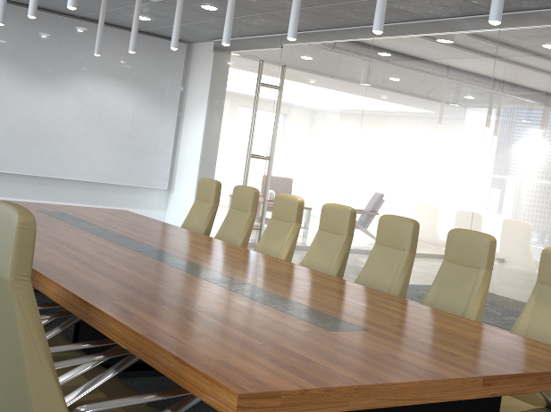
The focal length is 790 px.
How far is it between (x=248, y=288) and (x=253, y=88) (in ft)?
23.4

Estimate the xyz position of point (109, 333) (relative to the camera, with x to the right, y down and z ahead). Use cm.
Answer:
(-76, 58, 371)

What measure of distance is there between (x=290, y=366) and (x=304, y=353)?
0.81 ft

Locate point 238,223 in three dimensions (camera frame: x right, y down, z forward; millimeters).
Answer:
(-376, 180, 8263)

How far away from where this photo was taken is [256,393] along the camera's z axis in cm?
279

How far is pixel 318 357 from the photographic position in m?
3.42

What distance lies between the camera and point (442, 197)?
8.35m

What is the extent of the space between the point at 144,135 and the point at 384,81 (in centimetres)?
525

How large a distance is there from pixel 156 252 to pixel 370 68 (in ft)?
14.8

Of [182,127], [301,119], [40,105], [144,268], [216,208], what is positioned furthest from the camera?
[182,127]

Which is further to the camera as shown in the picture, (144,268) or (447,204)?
(447,204)

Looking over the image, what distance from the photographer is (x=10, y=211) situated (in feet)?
9.86

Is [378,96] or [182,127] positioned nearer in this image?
[378,96]

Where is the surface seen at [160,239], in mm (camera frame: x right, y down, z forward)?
(-994, 289, 6954)

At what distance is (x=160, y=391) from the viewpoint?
3238 mm

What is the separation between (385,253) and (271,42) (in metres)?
5.81

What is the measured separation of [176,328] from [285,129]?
7.53m

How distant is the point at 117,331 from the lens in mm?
3639

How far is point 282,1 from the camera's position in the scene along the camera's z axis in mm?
8908

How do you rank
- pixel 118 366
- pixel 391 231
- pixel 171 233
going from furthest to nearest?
1. pixel 171 233
2. pixel 391 231
3. pixel 118 366

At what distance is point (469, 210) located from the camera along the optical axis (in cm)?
802

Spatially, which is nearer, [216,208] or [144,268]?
[144,268]

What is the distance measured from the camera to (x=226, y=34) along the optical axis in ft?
22.1
